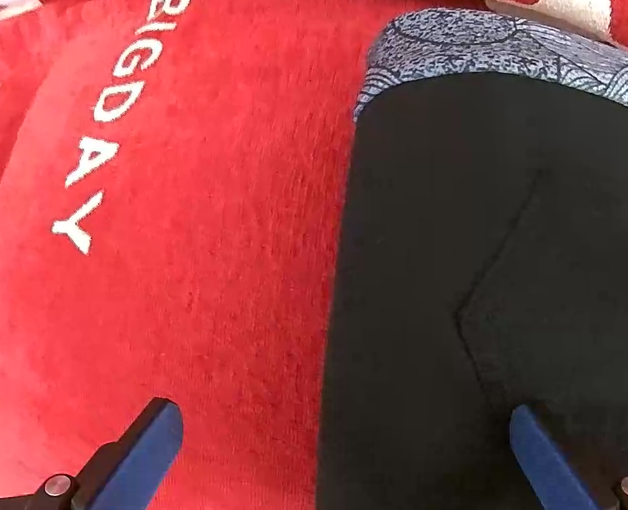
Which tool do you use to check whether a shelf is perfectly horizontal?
A spirit level.

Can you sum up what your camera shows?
A dark cloth item with a patterned band along its top edge lies on a plush red fabric with pale lettering, below my open gripper.

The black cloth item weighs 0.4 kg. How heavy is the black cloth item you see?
The black cloth item weighs 0.4 kg.

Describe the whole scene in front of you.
A soft red fabric with pale capital letters on it fills the left side of the view. A black cloth item with a grey-blue patterned band and a line of stitching lies on the right. The blue-padded fingers of my gripper show at the bottom, spread apart.

Seen from the camera, which is farther off, point (530, 304) or point (45, 447)? Reply in plain English.
Depth comparison of point (530, 304) and point (45, 447): the farther is point (45, 447).

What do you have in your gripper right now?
Nothing, it looks empty.

